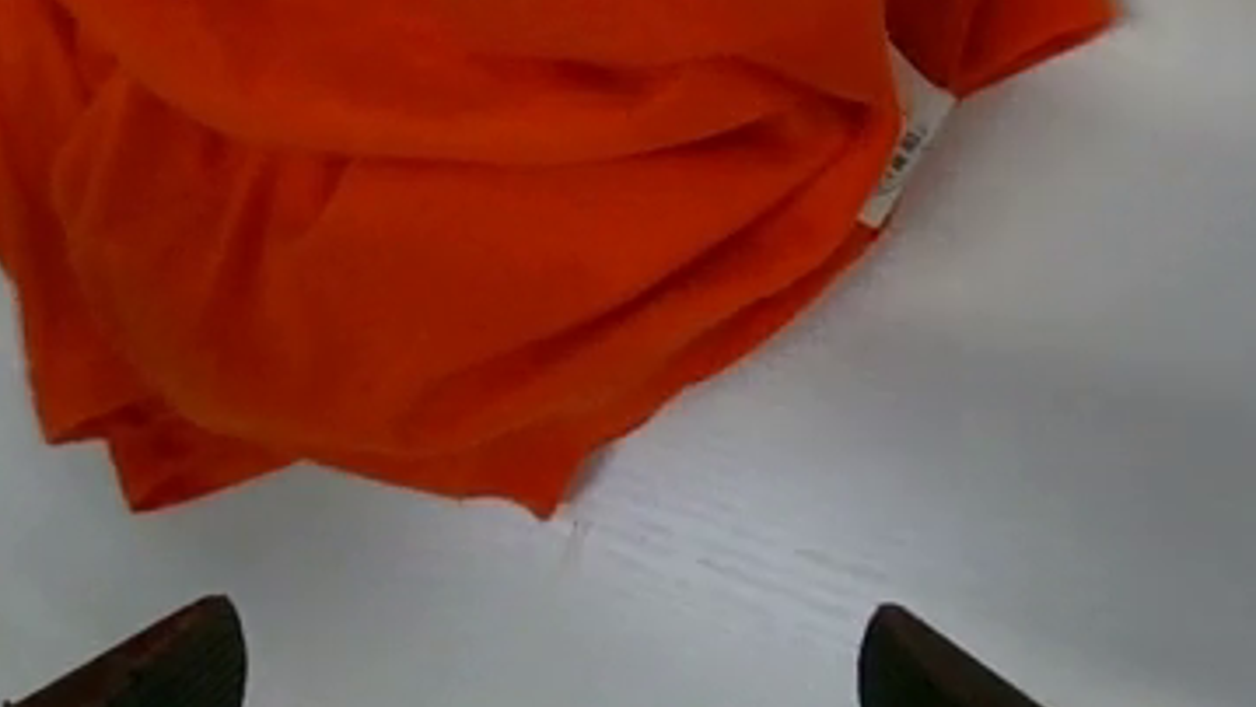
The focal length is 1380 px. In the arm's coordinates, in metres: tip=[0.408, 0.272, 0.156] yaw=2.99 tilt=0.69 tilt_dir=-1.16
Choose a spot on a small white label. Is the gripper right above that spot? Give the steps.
Small white label: at (918, 138)
Where the gripper would land: (849, 377)
Gap right in the image ≈ 0.016 m
Gap up in the image ≈ 0.047 m
Image right, in the arm's axes = (cos(yaw), sin(yaw)) = (cos(2.99), sin(2.99)) = (-0.989, 0.151)
Image up, in the arm's axes = (-sin(yaw), cos(yaw)) = (-0.151, -0.989)
Move = gap right * image right + gap up * image up = 0.016 * (-0.989, 0.151) + 0.047 * (-0.151, -0.989) = (-0.023, -0.044) m
Goal = tip + move = (0.408, 0.272) + (-0.023, -0.044) = (0.385, 0.228) m
Length of the move = sqrt((-0.023)^2 + (-0.044)^2) = 0.050 m
Lined up (within 0.02 m)? 0.050 >= 0.02, so no
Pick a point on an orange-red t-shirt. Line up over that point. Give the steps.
Orange-red t-shirt: at (435, 47)
Where the gripper would land: (849, 377)
Gap right in the image ≈ -0.060 m
Gap up in the image ≈ 0.061 m
Image right, in the arm's axes = (cos(yaw), sin(yaw)) = (cos(2.99), sin(2.99)) = (-0.989, 0.151)
Image up, in the arm's axes = (-sin(yaw), cos(yaw)) = (-0.151, -0.989)
Move = gap right * image right + gap up * image up = -0.060 * (-0.989, 0.151) + 0.061 * (-0.151, -0.989) = (0.050, -0.069) m
Goal = tip + move = (0.408, 0.272) + (0.050, -0.069) = (0.458, 0.203) m
Length of the move = sqrt(0.050^2 + (-0.069)^2) = 0.085 m
Already lined up (within 0.02 m)? 0.085 >= 0.02, so no
